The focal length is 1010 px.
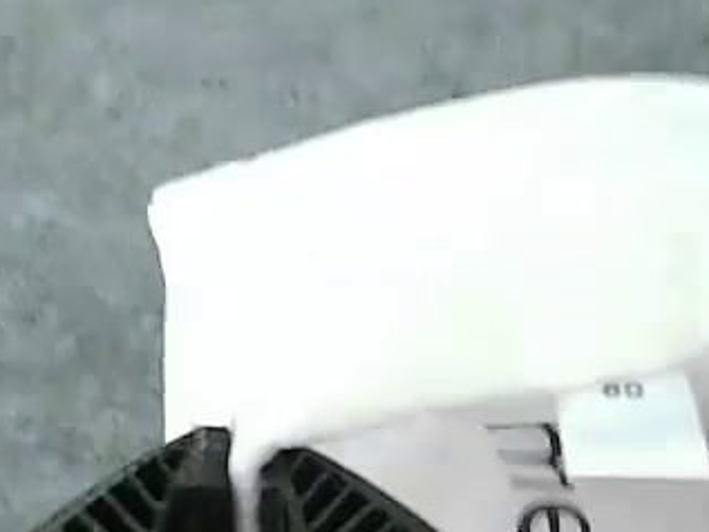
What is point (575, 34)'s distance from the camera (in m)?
0.201

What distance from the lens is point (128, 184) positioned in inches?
8.13

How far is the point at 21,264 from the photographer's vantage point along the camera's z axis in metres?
0.207

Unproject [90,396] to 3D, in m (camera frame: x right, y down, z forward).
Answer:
(-0.053, 0.026, 0.201)

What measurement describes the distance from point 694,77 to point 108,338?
124mm

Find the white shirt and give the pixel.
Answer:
[555, 244]

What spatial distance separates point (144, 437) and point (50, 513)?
2.5 centimetres

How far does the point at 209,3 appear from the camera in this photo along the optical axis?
211mm

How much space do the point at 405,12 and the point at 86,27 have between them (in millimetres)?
67

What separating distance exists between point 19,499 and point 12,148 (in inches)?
2.86

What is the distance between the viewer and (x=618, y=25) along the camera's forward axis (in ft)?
0.657

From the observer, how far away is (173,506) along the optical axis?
11.0 cm

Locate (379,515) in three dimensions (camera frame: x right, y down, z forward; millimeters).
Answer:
(3, 26, 107)

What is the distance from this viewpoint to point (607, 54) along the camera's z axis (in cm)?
20.0

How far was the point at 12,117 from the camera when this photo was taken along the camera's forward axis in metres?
0.212
